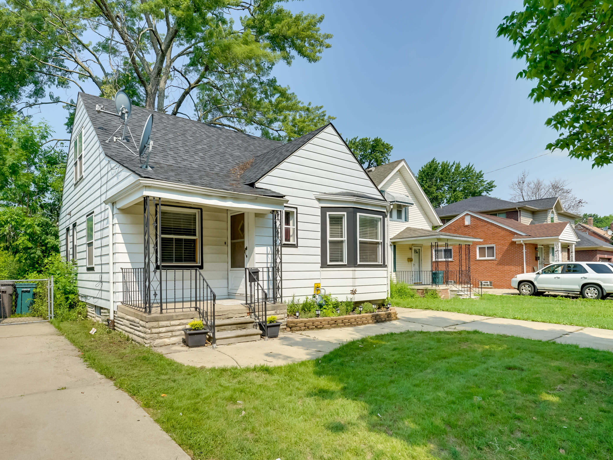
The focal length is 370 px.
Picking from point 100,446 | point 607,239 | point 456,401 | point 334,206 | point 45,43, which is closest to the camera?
point 100,446

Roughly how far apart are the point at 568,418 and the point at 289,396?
2.88m

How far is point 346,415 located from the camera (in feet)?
12.1

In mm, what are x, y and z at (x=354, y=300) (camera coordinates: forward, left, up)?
(10650, -1409, -2060)

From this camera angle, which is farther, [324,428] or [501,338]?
[501,338]

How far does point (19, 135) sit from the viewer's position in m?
15.4

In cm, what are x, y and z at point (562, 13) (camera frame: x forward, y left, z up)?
(413, -280, 237)

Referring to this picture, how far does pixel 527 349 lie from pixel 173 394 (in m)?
5.79

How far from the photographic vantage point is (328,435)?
10.7ft

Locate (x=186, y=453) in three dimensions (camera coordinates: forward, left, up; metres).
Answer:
(3.05, 1.01, -1.89)

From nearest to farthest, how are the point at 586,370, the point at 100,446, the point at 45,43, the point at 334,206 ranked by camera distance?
the point at 100,446 < the point at 586,370 < the point at 334,206 < the point at 45,43

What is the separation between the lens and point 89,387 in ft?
15.4

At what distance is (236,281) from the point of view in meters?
9.52

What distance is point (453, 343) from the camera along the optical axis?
6863mm

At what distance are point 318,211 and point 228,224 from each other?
97.9 inches

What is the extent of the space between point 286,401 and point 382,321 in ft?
20.4

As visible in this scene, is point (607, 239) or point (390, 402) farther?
point (607, 239)

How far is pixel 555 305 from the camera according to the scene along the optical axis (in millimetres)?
13597

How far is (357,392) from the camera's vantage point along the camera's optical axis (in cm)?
436

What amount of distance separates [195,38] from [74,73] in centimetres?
784

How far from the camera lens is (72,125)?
15.1 meters

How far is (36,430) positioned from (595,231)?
189ft

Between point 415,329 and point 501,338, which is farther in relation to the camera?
point 415,329
